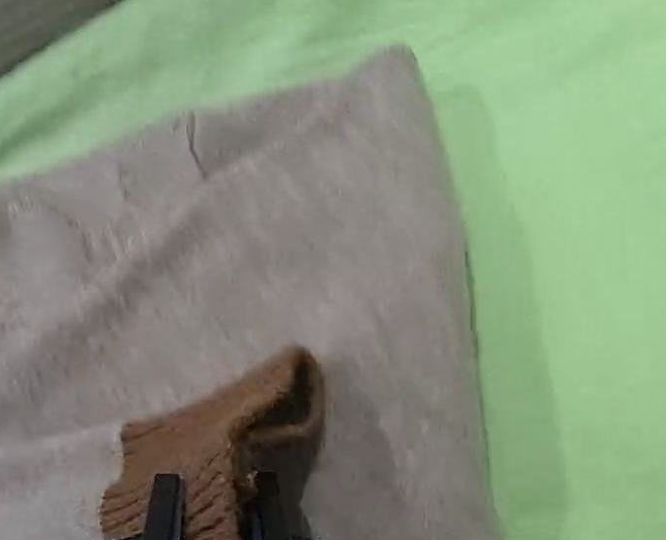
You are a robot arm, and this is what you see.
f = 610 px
point x=227, y=372 depth beyond point x=295, y=457 - 23 millimeters
